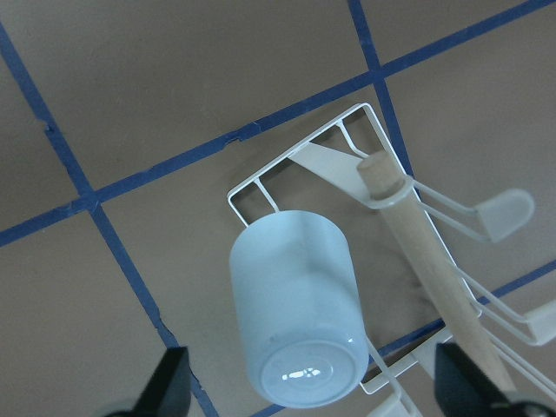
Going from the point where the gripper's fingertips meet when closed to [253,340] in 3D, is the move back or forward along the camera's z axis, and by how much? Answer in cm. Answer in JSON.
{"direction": "forward", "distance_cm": 2.9}

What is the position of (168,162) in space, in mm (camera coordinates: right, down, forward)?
(-83, -34, 304)

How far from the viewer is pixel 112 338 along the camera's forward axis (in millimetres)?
327

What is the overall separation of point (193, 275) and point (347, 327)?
175 mm

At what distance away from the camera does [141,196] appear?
1.004ft

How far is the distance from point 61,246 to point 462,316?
0.905 ft

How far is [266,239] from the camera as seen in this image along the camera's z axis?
213 millimetres

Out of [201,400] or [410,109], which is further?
[201,400]

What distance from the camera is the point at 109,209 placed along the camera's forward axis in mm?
304

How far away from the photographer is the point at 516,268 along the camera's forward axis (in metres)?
0.387

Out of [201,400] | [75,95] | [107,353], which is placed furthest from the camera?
[201,400]

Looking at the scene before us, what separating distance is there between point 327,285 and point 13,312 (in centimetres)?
25.6

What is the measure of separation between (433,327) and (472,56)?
243mm

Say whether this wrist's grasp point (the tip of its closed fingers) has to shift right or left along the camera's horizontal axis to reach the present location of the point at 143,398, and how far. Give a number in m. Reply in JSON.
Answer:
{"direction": "left", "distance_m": 0.050}

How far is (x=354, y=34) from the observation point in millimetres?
309

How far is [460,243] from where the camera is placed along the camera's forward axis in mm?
369

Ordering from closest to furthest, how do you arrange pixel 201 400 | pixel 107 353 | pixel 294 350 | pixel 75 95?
1. pixel 294 350
2. pixel 75 95
3. pixel 107 353
4. pixel 201 400

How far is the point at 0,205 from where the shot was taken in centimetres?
28.9

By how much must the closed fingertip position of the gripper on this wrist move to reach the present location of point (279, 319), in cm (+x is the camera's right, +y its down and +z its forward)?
(-1.2, -0.7, 2.3)

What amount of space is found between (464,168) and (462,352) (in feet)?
0.826

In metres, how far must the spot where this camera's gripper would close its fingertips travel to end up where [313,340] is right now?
0.018

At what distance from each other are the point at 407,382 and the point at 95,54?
15.35 inches

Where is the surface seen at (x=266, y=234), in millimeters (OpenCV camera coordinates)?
(-7, 14, 215)

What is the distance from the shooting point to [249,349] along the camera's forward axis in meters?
0.190

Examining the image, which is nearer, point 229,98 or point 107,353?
point 229,98

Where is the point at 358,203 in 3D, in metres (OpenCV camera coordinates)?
(0.066, -0.004, 0.340)

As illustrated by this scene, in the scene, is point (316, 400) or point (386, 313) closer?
point (316, 400)
